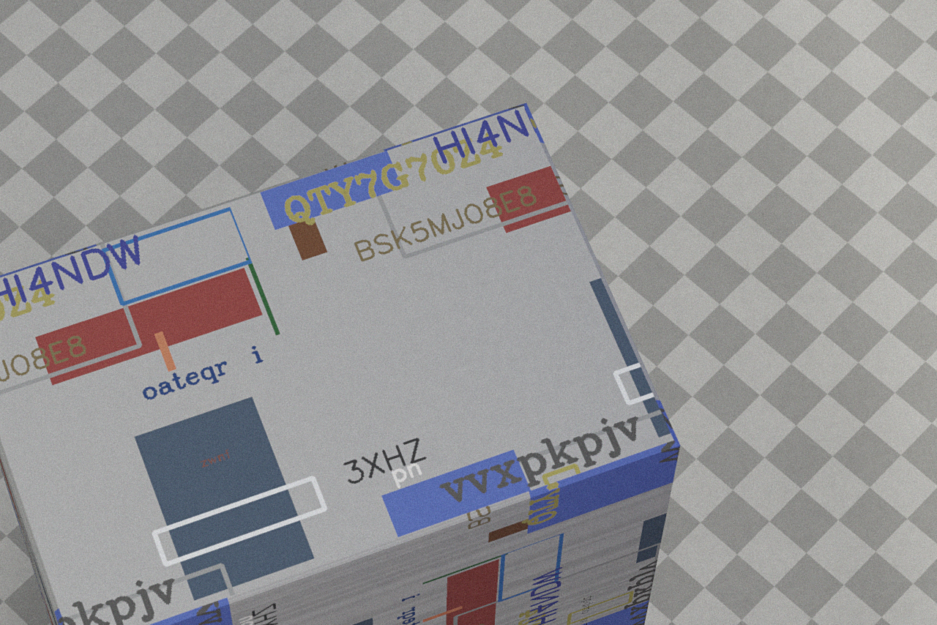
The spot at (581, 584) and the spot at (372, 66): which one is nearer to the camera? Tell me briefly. The spot at (581, 584), I think.
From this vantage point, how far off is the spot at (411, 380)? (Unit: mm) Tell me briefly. Maybe 457 mm.
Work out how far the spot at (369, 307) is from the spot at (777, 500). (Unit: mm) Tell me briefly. 188 mm or so.
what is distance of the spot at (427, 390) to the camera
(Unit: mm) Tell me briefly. 457 mm.
